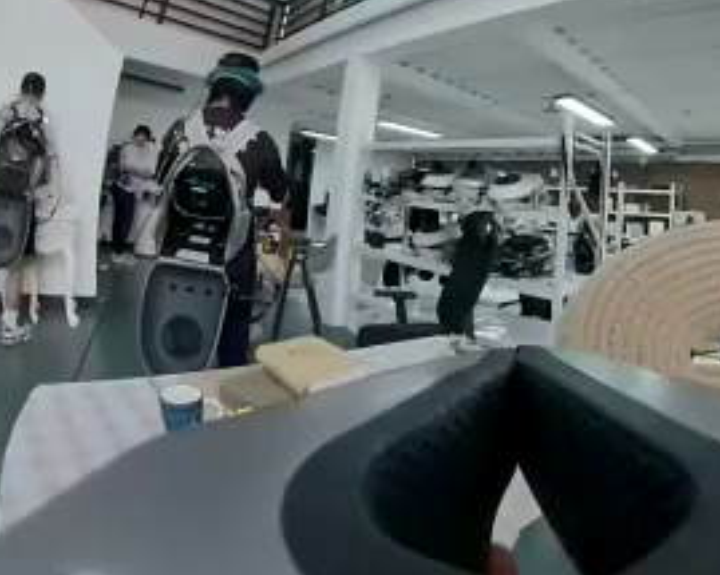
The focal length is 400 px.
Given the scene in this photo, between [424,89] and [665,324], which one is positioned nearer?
[665,324]

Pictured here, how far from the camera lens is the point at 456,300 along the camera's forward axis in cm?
215.2

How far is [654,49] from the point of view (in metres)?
2.316

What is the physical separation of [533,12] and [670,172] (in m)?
5.087

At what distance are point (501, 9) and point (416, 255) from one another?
1.824m

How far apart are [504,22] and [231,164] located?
1.841m

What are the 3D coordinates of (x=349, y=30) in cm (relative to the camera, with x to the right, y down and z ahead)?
(-23.8, -224.4, 326.2)

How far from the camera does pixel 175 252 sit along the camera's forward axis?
65.98 inches

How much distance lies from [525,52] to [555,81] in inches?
35.32

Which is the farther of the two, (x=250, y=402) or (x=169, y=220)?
(x=169, y=220)

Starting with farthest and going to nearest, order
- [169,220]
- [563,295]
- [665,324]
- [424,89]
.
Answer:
[424,89], [563,295], [169,220], [665,324]

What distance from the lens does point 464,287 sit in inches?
82.88

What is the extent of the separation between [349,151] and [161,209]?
2076mm

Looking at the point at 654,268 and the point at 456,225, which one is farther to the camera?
the point at 456,225

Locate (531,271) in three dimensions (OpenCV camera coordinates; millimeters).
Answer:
(1038, -62, 2401)

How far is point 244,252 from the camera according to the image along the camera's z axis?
178.4 cm

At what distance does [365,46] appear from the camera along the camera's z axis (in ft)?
10.133

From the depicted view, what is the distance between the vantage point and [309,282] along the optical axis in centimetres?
329.5

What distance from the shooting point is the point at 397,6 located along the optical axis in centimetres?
260.6

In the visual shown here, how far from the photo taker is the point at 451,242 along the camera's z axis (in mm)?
2996

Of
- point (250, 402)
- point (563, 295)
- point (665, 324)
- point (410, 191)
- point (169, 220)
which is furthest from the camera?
point (410, 191)

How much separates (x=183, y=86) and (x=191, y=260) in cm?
467.3

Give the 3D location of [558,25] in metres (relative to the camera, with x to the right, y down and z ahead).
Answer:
(1.411, -1.972, 2.368)
